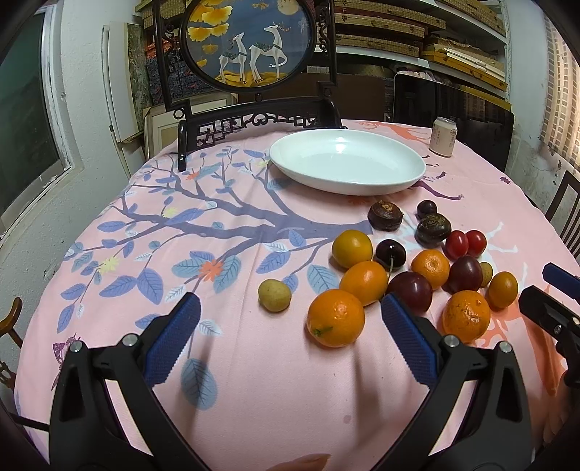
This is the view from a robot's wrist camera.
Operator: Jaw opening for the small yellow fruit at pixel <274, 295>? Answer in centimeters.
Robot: 2.7 centimeters.
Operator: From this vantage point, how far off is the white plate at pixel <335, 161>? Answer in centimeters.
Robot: 36.7 centimeters.
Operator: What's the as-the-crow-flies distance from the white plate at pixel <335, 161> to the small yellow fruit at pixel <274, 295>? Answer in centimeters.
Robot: 27.9 centimeters.
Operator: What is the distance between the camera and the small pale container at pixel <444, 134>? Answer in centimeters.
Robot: 39.5 centimeters.
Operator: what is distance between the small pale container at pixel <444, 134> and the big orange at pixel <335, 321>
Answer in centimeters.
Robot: 50.9 centimeters.
